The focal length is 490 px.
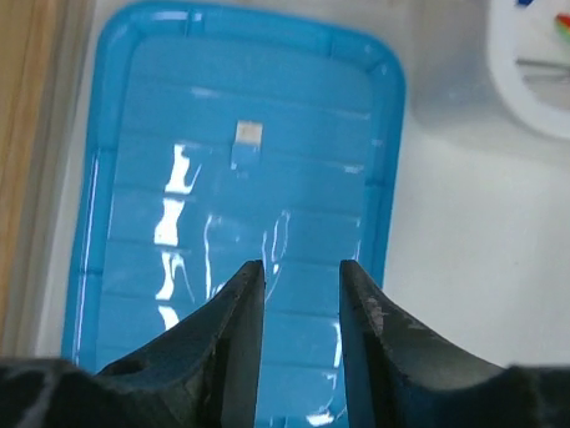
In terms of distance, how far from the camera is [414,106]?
39.8 cm

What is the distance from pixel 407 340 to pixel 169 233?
1.047 feet

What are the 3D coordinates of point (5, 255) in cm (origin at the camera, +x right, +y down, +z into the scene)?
(-20.3, 3.0, 36.1)

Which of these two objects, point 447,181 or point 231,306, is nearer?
point 231,306

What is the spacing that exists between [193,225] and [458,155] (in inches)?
8.91

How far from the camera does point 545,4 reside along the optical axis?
0.404m

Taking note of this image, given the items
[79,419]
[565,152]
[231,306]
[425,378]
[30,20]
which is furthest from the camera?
[565,152]

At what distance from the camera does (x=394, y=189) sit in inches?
15.32

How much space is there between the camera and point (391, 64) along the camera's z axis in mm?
384

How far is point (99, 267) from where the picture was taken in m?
0.378

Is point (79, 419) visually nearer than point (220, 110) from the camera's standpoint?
Yes

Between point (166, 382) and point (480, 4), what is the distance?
228 mm

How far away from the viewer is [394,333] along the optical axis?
89 mm

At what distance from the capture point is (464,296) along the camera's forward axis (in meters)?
0.408

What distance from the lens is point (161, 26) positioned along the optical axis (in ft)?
1.220

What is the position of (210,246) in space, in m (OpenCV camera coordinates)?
(-0.059, 0.025, 0.388)

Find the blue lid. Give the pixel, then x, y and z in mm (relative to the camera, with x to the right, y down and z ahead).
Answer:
[151, 160], at (-103, -42, 381)
